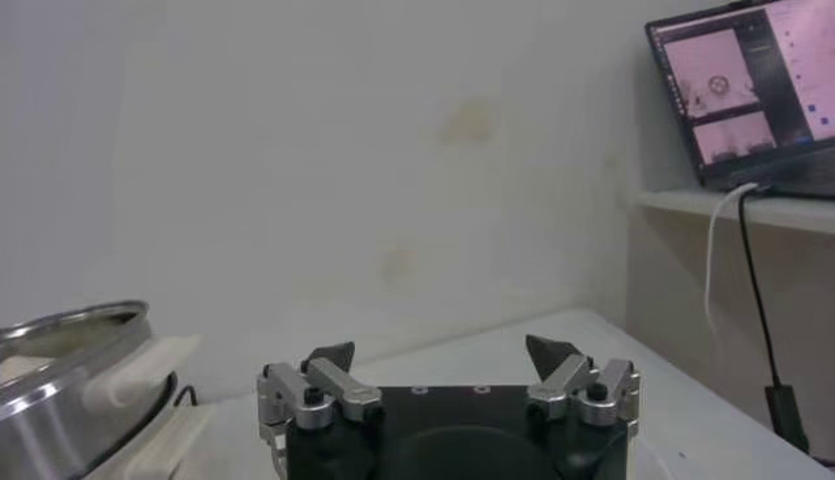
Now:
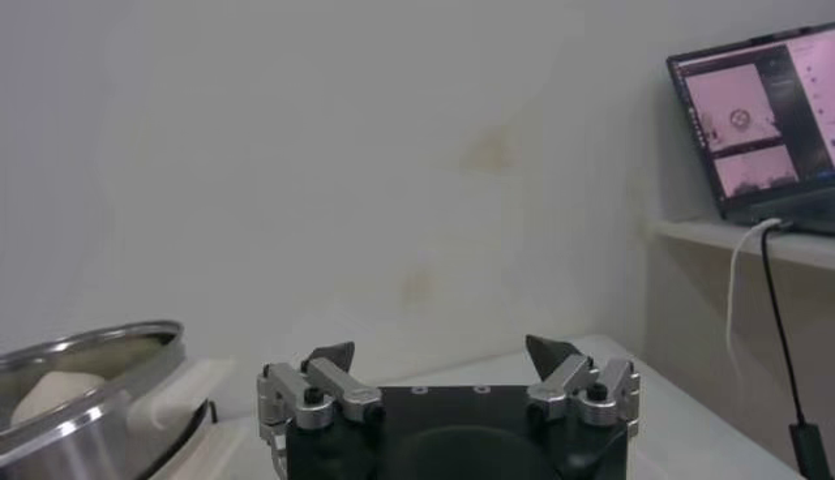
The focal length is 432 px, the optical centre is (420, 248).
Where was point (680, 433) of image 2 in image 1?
[659, 398]
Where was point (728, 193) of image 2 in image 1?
[707, 160]
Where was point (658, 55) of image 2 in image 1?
[637, 21]
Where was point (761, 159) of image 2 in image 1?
[739, 126]
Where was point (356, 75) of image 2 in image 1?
[327, 44]
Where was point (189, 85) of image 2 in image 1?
[151, 56]
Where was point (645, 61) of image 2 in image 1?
[624, 28]
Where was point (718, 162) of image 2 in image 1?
[697, 129]
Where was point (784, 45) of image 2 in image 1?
[763, 9]
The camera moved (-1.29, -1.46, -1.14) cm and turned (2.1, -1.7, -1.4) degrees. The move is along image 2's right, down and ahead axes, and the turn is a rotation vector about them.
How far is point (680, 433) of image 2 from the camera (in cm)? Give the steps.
Match in image 1: (659, 398)
Lens distortion: small
With the camera's turn undone = (659, 398) rotated by (-2.1, 1.7, 1.4) degrees = (675, 425)
Shift in y = 425 - 433 = -8 px, too small to triangulate
Depth by eye: about 44.0 cm
